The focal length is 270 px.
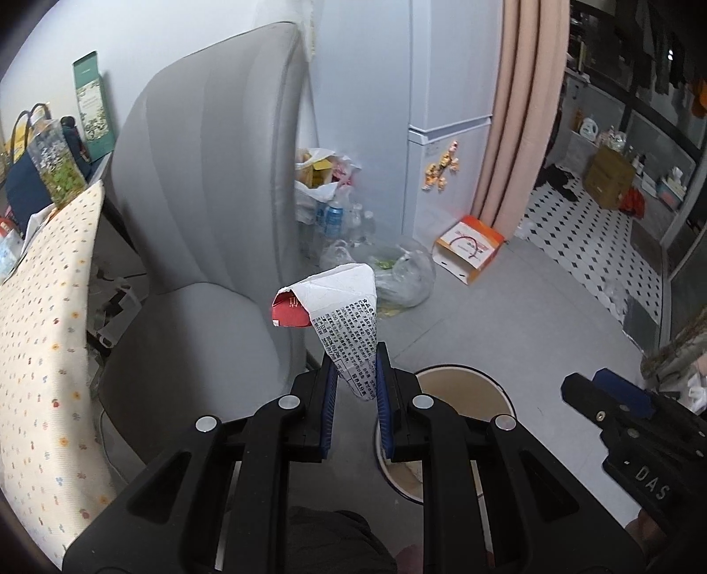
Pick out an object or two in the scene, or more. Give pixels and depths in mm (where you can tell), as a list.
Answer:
- grey padded chair [199,220]: 424 mm
- round cream waste bin [459,389]: 456 mm
- floral cloth [39,335]

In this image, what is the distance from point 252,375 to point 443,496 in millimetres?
422

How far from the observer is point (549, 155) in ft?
4.818

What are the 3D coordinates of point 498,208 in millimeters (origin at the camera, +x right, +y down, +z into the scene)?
(632, -325, 1035)

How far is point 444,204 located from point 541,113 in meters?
0.522

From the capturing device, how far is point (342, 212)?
867mm

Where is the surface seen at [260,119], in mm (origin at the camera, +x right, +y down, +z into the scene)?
(-83, -146, 202)

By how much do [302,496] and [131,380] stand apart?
22.02 inches

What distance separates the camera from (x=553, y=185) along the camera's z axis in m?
1.554

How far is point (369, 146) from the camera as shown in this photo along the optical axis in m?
0.817

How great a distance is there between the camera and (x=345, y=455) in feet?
2.251

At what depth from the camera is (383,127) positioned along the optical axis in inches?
28.33

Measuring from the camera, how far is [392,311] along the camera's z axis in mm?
942

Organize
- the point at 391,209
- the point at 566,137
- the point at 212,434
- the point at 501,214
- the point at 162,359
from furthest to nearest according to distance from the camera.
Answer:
1. the point at 566,137
2. the point at 501,214
3. the point at 391,209
4. the point at 162,359
5. the point at 212,434

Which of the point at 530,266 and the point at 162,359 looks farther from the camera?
the point at 530,266

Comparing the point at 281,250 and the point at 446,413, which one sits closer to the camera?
the point at 446,413

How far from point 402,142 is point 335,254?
1.291 ft

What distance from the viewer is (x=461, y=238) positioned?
1043mm
